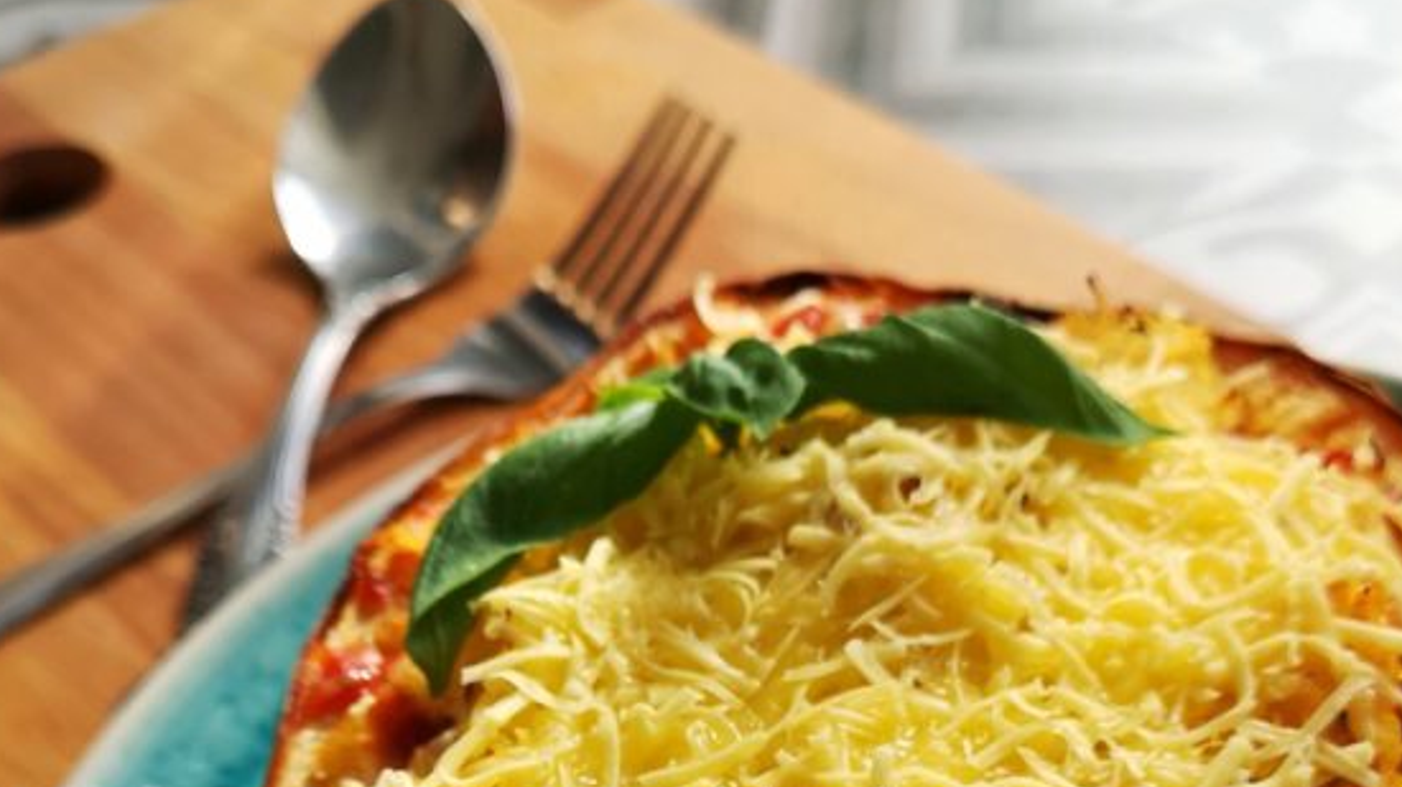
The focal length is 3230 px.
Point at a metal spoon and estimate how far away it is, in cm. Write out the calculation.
Position in the image: (363, 230)
Edge pixels: (195, 622), (449, 1)
Apparent span = √((449 - 195)² + (622 - 1)²) = 671 px
Real span ≈ 11.3 cm
Depth = focal length × real span / apparent span = 3230 × 11.3 / 671 = 54.4 cm
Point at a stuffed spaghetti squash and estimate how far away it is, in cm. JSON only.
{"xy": [975, 778], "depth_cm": 32.4}
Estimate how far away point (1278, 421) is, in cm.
38.3
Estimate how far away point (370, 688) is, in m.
0.364
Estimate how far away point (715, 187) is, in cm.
53.7
